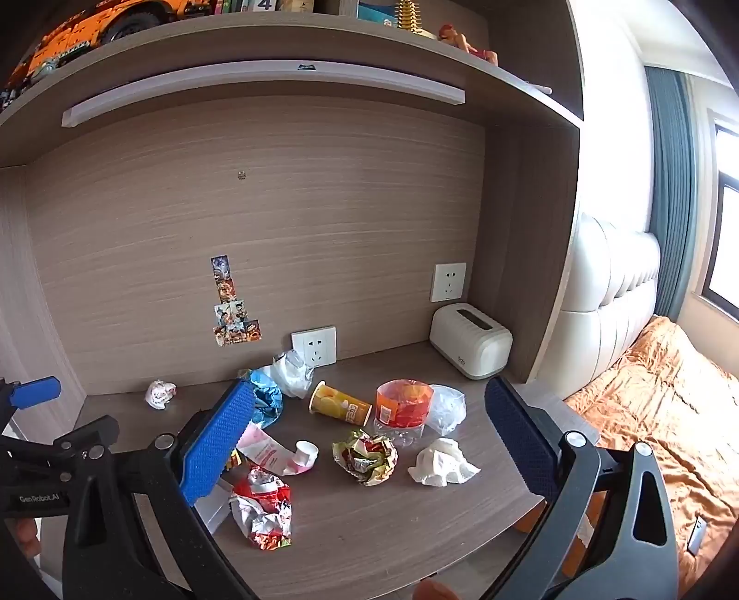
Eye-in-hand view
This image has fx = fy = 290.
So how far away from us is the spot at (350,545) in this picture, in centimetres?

It's 24.0 centimetres away.

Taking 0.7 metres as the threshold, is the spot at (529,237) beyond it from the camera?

no

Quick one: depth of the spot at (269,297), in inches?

It's 18.3 inches away.

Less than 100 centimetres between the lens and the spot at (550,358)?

yes

